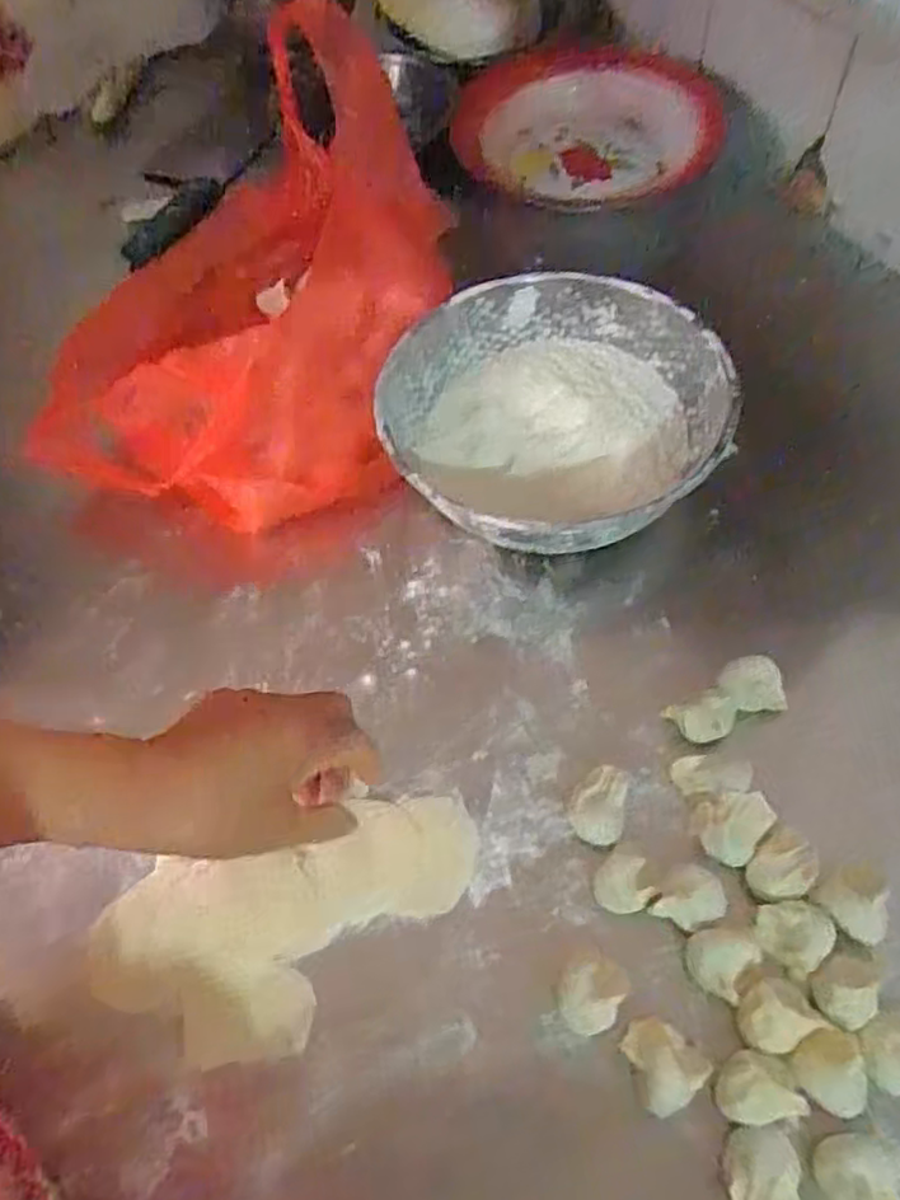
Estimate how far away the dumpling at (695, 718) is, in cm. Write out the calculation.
Endpoints: (676, 730), (735, 707)
Physical size ≈ 3.7 cm
Size in pixels = √((735 − 676)² + (730 − 707)²) = 63 px
Focal length ≈ 840 px
Distance from the camera = focal length × physical size ÷ size in pixels = 840 × 3.7 ÷ 63 = 49.3 cm
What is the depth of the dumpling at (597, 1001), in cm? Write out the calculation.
Endpoints: (588, 955), (588, 1037)
Physical size ≈ 4.1 cm
Size in pixels = 1037 − 955 = 82 px
Distance from the camera = focal length × physical size ÷ size in pixels = 840 × 4.1 ÷ 82 = 42.0 cm
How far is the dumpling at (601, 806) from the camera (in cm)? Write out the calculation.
Endpoints: (602, 765), (602, 848)
Physical size ≈ 4.7 cm
Size in pixels = 848 − 765 = 83 px
Distance from the camera = focal length × physical size ÷ size in pixels = 840 × 4.7 ÷ 83 = 47.6 cm
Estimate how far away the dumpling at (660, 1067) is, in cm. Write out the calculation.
Endpoints: (629, 1023), (703, 1088)
Physical size ≈ 4.8 cm
Size in pixels = √((703 − 629)² + (1088 − 1023)²) = 98 px
Distance from the camera = focal length × physical size ÷ size in pixels = 840 × 4.8 ÷ 98 = 41.1 cm
